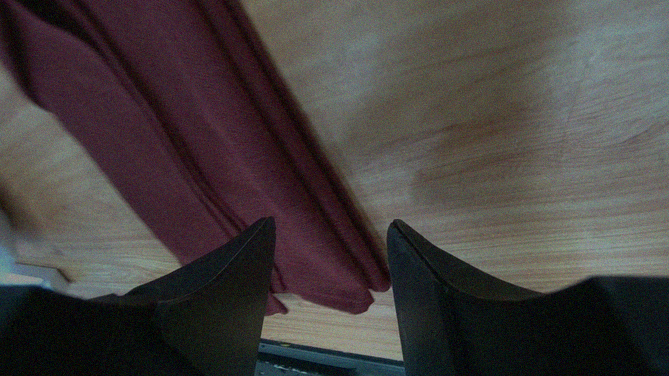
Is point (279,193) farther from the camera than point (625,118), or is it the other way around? point (279,193)
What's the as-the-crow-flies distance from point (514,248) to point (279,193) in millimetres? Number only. 117
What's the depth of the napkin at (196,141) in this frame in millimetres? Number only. 197
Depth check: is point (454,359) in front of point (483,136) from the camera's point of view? Yes
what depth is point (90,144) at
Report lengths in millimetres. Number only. 241
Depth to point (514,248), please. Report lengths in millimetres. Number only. 152
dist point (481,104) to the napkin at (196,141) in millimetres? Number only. 153
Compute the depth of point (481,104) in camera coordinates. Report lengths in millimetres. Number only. 124
